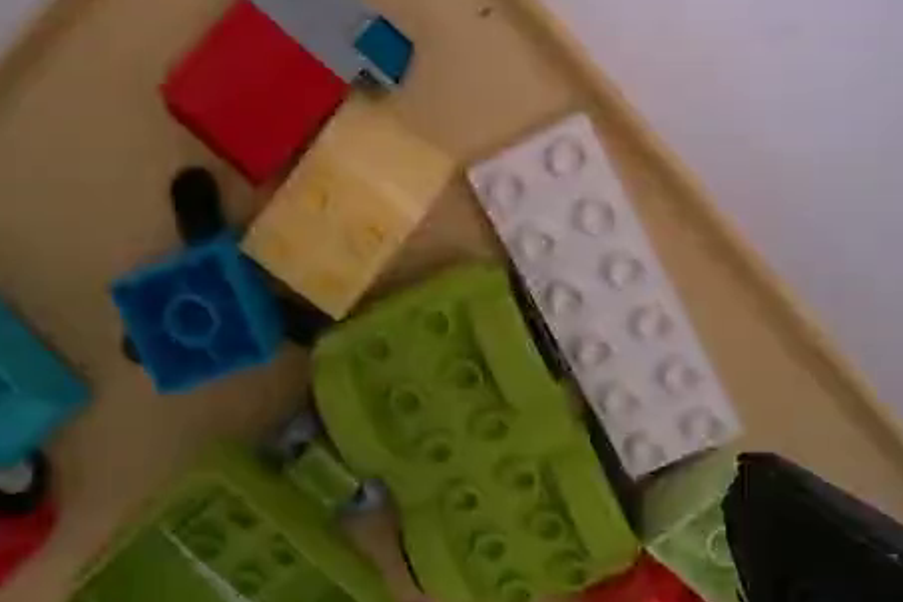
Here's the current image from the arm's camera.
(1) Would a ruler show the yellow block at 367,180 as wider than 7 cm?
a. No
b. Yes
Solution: a
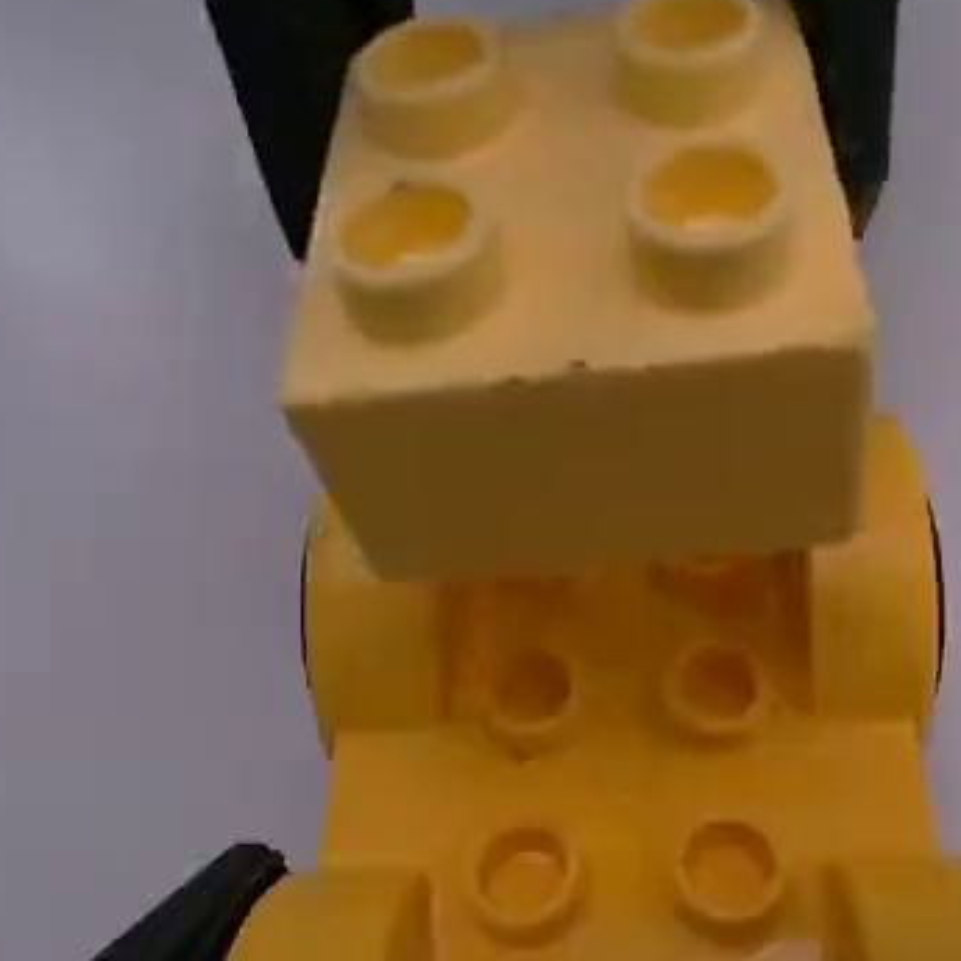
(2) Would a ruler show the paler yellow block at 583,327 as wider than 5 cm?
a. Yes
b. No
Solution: b
